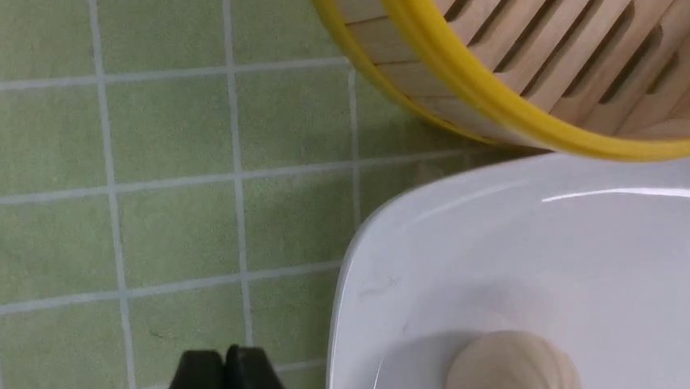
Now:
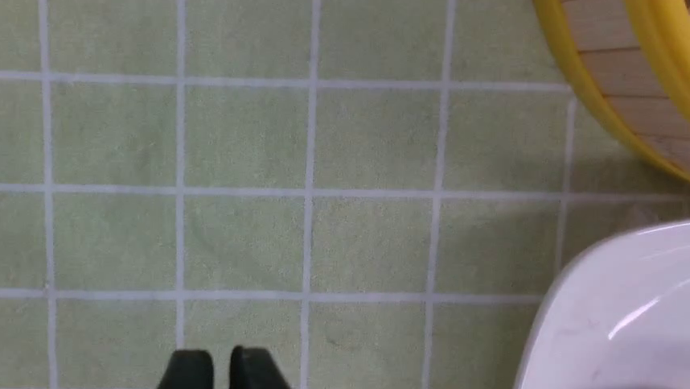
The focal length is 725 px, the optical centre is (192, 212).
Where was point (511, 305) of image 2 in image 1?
[321, 272]
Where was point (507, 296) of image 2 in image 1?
[315, 265]
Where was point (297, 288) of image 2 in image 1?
[113, 287]
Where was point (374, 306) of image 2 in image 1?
[192, 293]
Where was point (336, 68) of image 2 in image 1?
[121, 62]
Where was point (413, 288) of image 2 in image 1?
[227, 270]
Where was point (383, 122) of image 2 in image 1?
[175, 110]
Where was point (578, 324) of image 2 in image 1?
[381, 284]
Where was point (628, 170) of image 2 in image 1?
[409, 132]
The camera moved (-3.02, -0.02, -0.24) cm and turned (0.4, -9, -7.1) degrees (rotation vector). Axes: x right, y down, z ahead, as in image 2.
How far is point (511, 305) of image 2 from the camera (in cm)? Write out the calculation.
Match in image 1: (321, 272)
Lens distortion: small
With the camera's turn undone = (321, 272) rotated by (-0.4, 9, 7.1) degrees = (433, 303)
Disparity in x = 433 - 511 = -78 px
Pixels from centre = 433 - 192 = 241 px
Depth = (focal length * move right - pixels from centre * move ahead) / disparity = (725 * (-3.02) - 241 * (-0.24)) / (-78) = (-2189.5 - (-57.84)) / (-78) = -2131.66 / (-78) = 27.3 cm
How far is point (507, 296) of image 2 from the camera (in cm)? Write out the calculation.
Match in image 1: (315, 265)
Lens distortion: small
With the camera's turn undone = (315, 265) rotated by (-0.4, 9, 7.1) degrees = (428, 295)
Disparity in x = 428 - 507 = -79 px
Pixels from centre = 428 - 192 = 236 px
Depth = (focal length * move right - pixels from centre * move ahead) / disparity = (725 * (-3.02) - 236 * (-0.24)) / (-79) = (-2189.5 - (-56.64)) / (-79) = -2132.86 / (-79) = 27.0 cm
